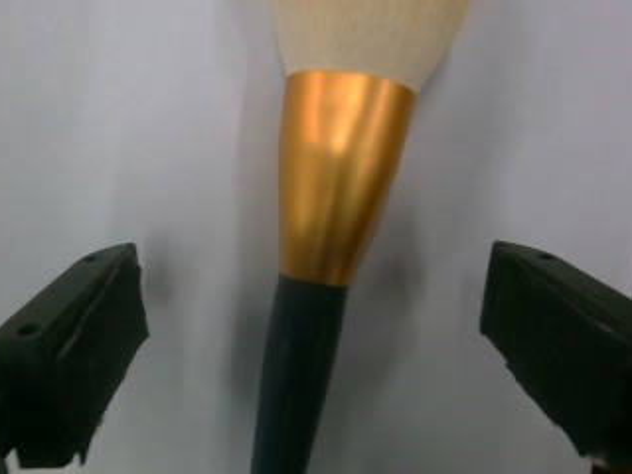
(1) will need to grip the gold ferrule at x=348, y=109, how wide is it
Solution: Around 25 millimetres
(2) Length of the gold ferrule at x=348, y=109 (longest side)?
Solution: Around 45 millimetres
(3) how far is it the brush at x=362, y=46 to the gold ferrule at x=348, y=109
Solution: Around 13 millimetres
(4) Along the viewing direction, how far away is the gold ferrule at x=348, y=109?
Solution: Around 90 millimetres
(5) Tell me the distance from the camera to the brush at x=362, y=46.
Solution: Around 87 millimetres
